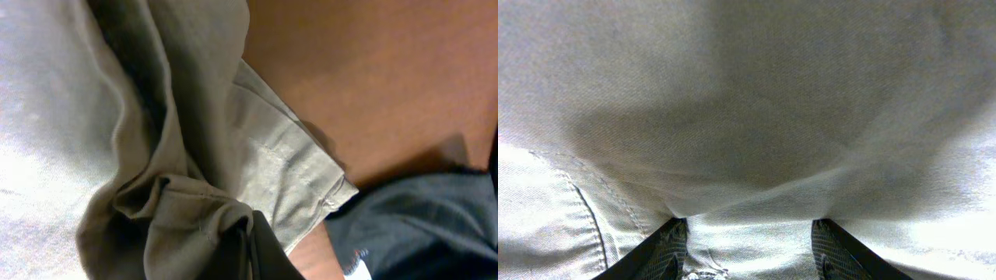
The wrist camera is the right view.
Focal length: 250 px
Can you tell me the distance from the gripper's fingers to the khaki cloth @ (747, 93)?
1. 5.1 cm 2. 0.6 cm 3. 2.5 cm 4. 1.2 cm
1
